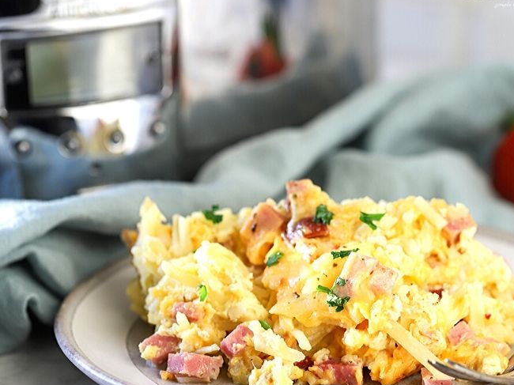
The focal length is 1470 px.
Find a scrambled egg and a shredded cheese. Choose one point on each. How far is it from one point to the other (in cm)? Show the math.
Scrambled egg: at (330, 291), depth ≈ 47.5 cm
Shredded cheese: at (414, 348), depth ≈ 47.2 cm
Offset across the image ≈ 3.2 cm
Depth offset = 47.5 - 47.2 = 0.3 cm
Straight-line distance = √(offset across the image² + depth offset²) = √(3.2² + 0.3²) = 3.2 cm
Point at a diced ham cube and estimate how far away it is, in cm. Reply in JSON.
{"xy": [368, 271], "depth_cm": 47.4}
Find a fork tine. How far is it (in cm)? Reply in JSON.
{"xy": [485, 378], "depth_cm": 46.3}
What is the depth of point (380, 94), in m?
0.713
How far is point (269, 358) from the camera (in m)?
0.478
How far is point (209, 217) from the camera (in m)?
0.523
